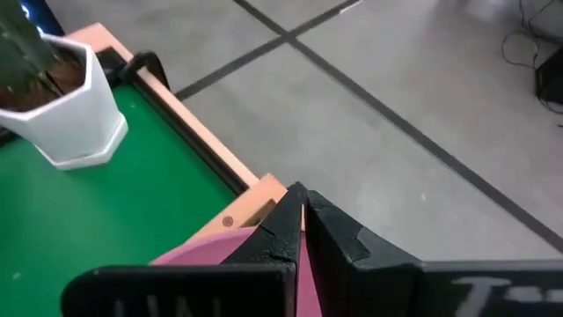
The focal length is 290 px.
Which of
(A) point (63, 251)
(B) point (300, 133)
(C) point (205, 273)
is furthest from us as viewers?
(B) point (300, 133)

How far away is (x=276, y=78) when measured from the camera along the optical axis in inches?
67.97

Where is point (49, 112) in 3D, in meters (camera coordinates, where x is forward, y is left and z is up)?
(0.336, 0.268, 0.057)

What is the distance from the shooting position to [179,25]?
1941mm

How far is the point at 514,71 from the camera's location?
1844mm

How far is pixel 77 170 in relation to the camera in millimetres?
445

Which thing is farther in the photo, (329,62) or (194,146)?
(329,62)

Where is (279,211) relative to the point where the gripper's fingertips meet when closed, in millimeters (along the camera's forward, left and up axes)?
(-24, 10, 3)

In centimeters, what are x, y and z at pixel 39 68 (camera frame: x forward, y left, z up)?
(33.4, 27.9, 10.8)

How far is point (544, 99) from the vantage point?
5.677ft

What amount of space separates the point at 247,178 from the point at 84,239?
0.786 ft

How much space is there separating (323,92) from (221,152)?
1323mm

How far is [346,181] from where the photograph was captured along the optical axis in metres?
1.397

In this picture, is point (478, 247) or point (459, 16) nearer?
point (478, 247)

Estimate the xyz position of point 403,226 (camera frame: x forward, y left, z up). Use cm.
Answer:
(129.3, -56.6, -29.9)

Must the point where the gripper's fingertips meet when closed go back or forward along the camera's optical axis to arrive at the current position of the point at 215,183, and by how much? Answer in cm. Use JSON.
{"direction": "forward", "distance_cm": 33.7}

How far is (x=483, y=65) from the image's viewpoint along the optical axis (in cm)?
186.0

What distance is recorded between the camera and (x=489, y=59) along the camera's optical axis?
1.892 metres

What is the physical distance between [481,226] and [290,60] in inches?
53.61

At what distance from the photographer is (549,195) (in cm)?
140.7

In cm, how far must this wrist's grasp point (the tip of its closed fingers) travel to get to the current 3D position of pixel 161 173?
39.1

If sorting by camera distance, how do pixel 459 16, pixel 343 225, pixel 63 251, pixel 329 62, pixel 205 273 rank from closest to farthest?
1. pixel 205 273
2. pixel 343 225
3. pixel 63 251
4. pixel 329 62
5. pixel 459 16

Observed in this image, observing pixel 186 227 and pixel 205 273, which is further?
pixel 186 227

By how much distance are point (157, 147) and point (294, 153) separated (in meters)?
1.032

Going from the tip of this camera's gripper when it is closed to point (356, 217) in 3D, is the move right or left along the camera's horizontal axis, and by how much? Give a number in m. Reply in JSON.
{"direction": "right", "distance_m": 0.348}

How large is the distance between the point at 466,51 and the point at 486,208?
1.151 meters

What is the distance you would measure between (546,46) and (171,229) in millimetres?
2713
